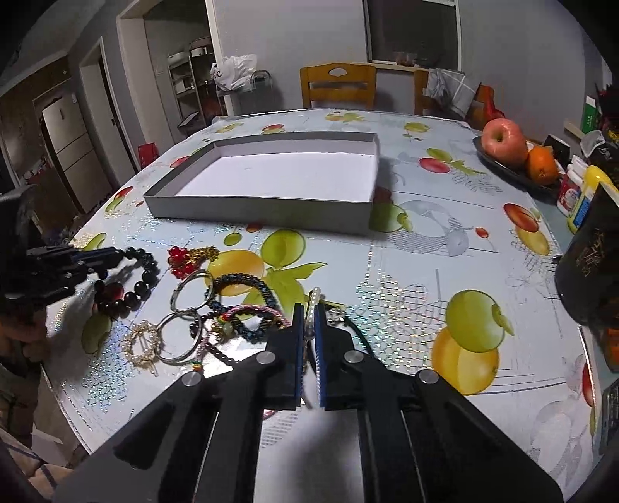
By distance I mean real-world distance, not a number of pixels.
1. Please determine how far apart the point at 405,361 and the point at 442,327 are.
They're about 3.9 cm apart.
2. Which one's further back, the point at 442,327 or the point at 158,320?
It's the point at 158,320.
3. What's the depth of the point at 143,97 in this frame?
Close to 154.5 cm.
4. How far apart are the point at 143,97 and the point at 158,320 in real space, point to point?
~258.3 cm
5. What's the distance to the point at 385,83 from the camera position?
The point at 385,83 sits about 101.0 cm away.
6. how much farther is the point at 427,265 compared to the point at 405,361
5.2 cm more distance.
7. What's the distance to the point at 422,255 from the camera position?
Close to 19.1 cm.
8. how far away is the point at 385,83 from the point at 422,255
Somewhere around 128.9 cm.
